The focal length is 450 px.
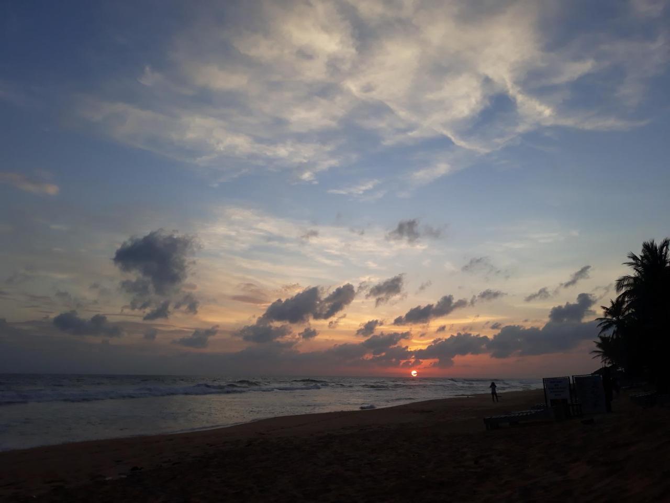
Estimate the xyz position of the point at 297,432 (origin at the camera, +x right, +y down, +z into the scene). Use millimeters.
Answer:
(-1628, 7736, 19422)

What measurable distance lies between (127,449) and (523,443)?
12.8m

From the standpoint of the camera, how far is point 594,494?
6.52m

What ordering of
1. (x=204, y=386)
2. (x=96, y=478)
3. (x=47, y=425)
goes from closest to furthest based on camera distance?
(x=96, y=478)
(x=47, y=425)
(x=204, y=386)

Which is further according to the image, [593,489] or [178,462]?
[178,462]

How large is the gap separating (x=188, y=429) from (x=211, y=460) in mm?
9470

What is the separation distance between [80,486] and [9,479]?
8.53 feet

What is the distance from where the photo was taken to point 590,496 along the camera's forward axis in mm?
6492

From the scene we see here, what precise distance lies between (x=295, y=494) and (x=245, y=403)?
1185 inches

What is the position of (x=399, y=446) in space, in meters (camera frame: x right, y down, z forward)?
(1.98, 5.95, 13.86)

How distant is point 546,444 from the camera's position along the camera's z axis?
10891 mm

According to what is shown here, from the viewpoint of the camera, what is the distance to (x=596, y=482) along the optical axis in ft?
22.9

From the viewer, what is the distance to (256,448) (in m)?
14.9

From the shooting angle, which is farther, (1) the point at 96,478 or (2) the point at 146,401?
(2) the point at 146,401

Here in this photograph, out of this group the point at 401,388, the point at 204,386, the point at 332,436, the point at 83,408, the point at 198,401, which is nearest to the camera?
the point at 332,436

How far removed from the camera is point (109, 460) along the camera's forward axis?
45.1 ft

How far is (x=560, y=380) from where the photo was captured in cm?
1585

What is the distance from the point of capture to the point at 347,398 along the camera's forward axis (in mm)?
46531

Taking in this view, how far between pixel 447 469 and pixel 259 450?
6900 mm

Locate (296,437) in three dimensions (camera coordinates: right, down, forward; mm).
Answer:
(-1496, 7217, 17609)

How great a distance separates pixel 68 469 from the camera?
1262cm

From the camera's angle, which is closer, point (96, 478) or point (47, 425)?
point (96, 478)

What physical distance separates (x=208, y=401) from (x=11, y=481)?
28972 mm
